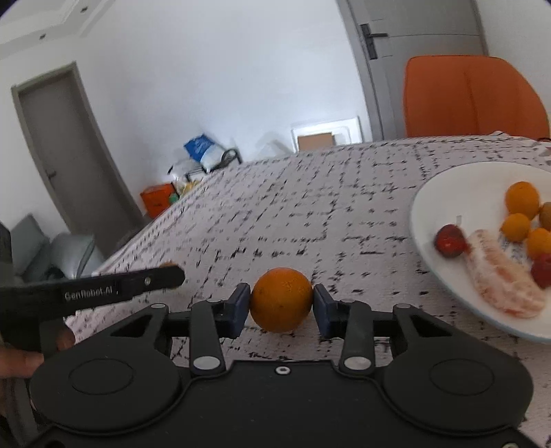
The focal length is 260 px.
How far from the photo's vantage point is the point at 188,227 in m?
0.360

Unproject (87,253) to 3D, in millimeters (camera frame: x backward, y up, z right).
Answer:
(-1215, -155, -1174)

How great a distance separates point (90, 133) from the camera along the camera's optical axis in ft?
6.231

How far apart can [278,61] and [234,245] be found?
158.7 centimetres

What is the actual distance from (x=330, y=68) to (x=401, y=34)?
1.674ft

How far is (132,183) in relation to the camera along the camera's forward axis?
2.397 m

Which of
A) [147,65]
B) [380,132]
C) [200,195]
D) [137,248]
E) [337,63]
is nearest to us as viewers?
[137,248]

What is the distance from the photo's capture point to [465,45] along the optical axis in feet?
3.047

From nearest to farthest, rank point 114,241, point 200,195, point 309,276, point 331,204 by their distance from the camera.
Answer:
1. point 309,276
2. point 331,204
3. point 200,195
4. point 114,241

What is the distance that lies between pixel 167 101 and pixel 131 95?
18.56 inches

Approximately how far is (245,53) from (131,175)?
5.824ft

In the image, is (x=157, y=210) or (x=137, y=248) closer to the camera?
(x=137, y=248)

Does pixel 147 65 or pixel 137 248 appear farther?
pixel 147 65

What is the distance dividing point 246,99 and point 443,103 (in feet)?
4.765

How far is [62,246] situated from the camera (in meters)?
1.273

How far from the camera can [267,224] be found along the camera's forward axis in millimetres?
288

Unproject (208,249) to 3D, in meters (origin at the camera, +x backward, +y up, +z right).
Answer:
(-0.281, -0.025, -0.084)

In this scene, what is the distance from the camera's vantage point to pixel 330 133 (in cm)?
157.3

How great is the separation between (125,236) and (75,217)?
660 mm

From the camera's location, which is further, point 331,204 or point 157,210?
point 157,210

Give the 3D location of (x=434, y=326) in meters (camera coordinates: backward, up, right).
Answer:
(-0.070, -0.033, 0.050)

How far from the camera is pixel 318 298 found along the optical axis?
0.116 meters

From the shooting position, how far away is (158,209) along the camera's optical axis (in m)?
2.383
